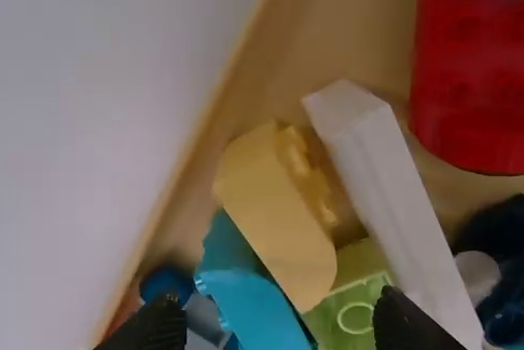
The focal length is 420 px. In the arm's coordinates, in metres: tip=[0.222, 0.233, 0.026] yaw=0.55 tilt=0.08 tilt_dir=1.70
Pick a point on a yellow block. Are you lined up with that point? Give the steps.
Yellow block: at (269, 217)
Going straight down, the gripper lands at: (274, 258)
Error right in the picture ≈ -0.002 m
Error up in the picture ≈ 0.013 m
Picture right, in the arm's axes = (cos(yaw), sin(yaw)) = (cos(0.55), sin(0.55)) = (0.853, 0.523)
Picture up, in the arm's axes = (-sin(yaw), cos(yaw)) = (-0.523, 0.853)
Move = error right * picture right + error up * picture up = -0.002 * (0.853, 0.523) + 0.013 * (-0.523, 0.853) = (-0.009, 0.010) m
New position = tip + move = (0.222, 0.233) + (-0.009, 0.010) = (0.213, 0.243) m
Length of the move = sqrt((-0.009)^2 + 0.010^2) = 0.013 m
Lined up (within 0.02 m)? 0.013 < 0.02, so yes
